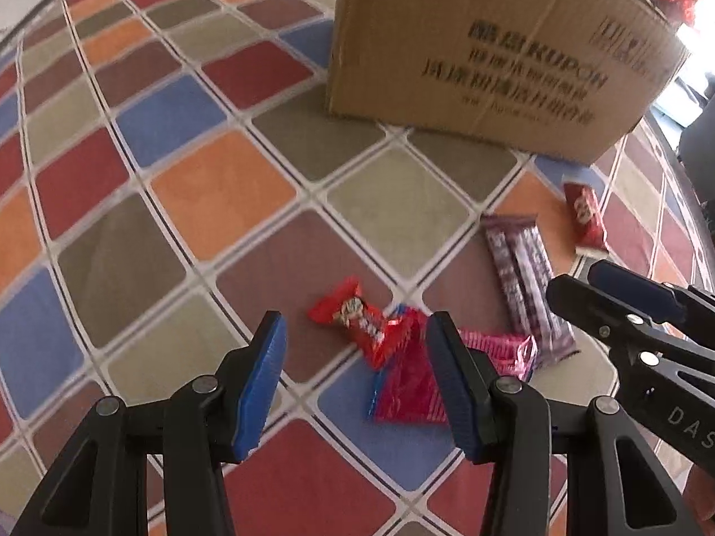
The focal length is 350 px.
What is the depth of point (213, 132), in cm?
20.4
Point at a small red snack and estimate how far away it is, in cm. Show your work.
Position in the image: (378, 335)
Edges: (329, 294), (395, 350)
Size in pixels = sqrt((395 - 329)**2 + (350 - 294)**2) = 87 px
True size ~ 4.0 cm
Distance = focal length * true size / size in pixels = 350 * 4.0 / 87 = 16.1 cm
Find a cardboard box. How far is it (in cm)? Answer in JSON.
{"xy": [475, 24], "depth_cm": 15.1}
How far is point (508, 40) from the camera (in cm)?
15.7
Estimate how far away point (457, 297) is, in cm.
18.1
